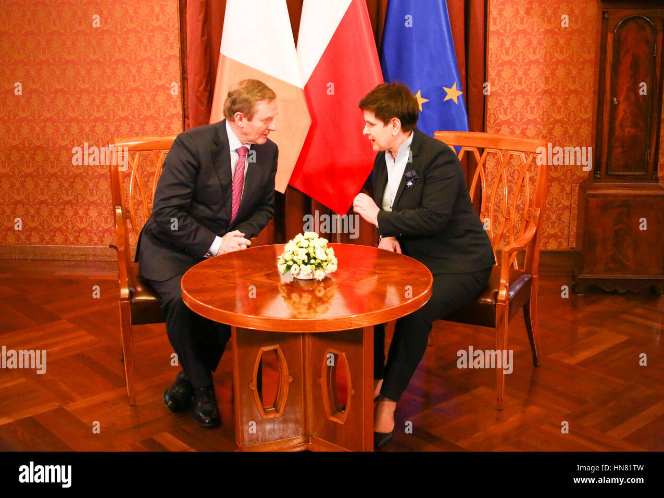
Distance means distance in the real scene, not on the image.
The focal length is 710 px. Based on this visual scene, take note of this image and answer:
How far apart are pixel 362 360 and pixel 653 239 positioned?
8.28ft

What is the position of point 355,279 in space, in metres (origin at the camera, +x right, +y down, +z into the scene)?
(0.08, 0.10, 2.41)

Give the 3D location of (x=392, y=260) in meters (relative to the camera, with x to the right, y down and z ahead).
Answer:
(0.23, 0.04, 2.64)

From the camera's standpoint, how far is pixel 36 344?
3.51 meters

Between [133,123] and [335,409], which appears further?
[133,123]

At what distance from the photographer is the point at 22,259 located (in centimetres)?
491

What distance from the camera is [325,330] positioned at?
2.04 metres

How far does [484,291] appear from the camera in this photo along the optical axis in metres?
2.83

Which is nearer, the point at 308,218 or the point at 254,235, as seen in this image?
the point at 254,235

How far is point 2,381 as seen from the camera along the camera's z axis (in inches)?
122

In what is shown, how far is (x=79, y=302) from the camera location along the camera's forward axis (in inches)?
162

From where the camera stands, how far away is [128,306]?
282 cm

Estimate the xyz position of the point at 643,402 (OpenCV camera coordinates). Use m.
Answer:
(1.26, 0.62, 2.87)

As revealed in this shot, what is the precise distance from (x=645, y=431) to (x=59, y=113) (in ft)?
12.9

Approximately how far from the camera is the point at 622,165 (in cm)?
407

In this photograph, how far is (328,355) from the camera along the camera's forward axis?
239 centimetres

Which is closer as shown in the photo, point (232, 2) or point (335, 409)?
point (335, 409)

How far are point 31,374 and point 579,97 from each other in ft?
11.4

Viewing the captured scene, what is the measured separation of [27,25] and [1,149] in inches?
33.4

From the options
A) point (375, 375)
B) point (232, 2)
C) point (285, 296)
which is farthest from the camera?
point (232, 2)

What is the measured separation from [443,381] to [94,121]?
9.56 ft

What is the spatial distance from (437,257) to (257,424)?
974 mm

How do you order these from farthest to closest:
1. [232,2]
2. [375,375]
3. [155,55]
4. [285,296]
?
1. [155,55]
2. [232,2]
3. [375,375]
4. [285,296]
